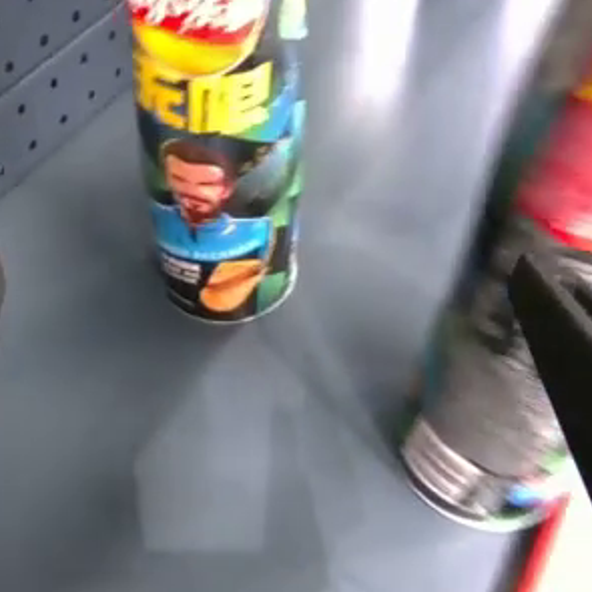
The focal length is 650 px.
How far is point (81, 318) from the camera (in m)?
0.296
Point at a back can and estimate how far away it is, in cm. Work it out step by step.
Pixel: (217, 131)
Opposite edges: (138, 128), (303, 124)
Apparent size = sqrt((303 - 138)**2 + (128 - 124)**2) = 165 px
True size ~ 5.7 cm
Depth = focal length * true size / apparent size = 650 * 5.7 / 165 = 22.5 cm
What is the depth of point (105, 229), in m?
0.327
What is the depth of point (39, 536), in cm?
23.9
